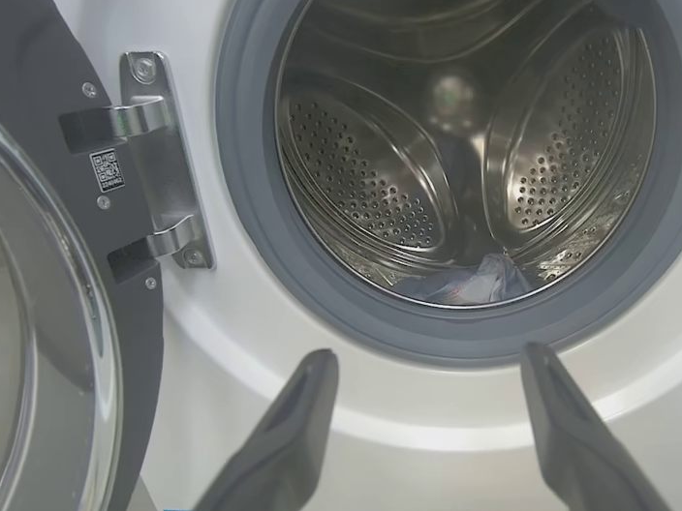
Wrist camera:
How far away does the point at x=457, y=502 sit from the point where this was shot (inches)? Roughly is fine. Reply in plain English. The depth of the point at x=457, y=502 is 17 inches.
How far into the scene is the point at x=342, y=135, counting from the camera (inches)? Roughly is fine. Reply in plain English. The point at x=342, y=135 appears at a camera distance of 26 inches.
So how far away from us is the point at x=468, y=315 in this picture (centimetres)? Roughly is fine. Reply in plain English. From where the picture was taken, the point at x=468, y=315 is about 40 centimetres away.
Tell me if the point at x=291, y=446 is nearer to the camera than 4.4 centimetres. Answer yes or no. No.
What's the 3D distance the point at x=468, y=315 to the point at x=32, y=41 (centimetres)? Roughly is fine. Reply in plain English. The direct distance between the point at x=468, y=315 and the point at x=32, y=41 works out to 32 centimetres.
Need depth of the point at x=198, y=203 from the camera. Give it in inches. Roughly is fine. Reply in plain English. The depth of the point at x=198, y=203 is 14 inches.
